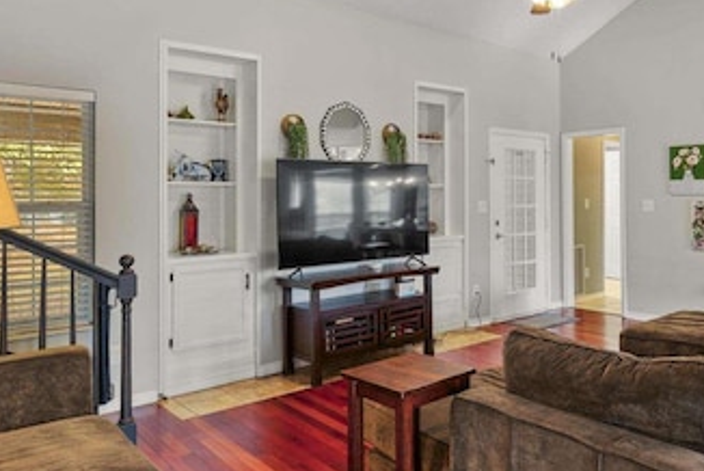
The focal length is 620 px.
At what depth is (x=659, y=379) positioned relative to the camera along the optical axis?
58.7 inches

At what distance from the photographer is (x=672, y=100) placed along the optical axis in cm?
560

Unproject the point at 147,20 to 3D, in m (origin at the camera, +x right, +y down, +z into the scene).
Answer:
(-1.30, -1.43, 4.32)

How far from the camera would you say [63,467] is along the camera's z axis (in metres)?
2.31

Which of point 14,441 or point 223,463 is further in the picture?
point 223,463

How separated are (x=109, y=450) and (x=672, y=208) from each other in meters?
5.26

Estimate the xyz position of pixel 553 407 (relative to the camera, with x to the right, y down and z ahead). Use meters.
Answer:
(0.58, 0.49, 1.72)

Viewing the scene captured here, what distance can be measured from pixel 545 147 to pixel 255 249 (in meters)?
3.53

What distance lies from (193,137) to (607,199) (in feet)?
21.6

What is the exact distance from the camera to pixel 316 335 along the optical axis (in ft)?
15.0

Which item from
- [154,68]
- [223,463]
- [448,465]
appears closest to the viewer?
[448,465]

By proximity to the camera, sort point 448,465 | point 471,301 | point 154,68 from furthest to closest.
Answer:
point 471,301, point 154,68, point 448,465

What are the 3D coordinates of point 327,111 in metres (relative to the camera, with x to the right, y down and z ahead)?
(-0.17, -1.02, 5.10)

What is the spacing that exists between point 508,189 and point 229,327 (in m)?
3.18

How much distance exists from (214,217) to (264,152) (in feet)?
2.04

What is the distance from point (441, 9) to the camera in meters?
5.35

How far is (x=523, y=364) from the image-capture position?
1834 mm

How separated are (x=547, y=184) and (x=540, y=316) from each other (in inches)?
58.0

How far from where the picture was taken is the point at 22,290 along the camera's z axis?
402cm

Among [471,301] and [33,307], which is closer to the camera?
[33,307]

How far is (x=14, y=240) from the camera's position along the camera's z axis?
3281mm

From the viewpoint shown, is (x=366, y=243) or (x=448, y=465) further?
(x=366, y=243)

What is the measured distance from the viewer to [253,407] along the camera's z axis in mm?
4311
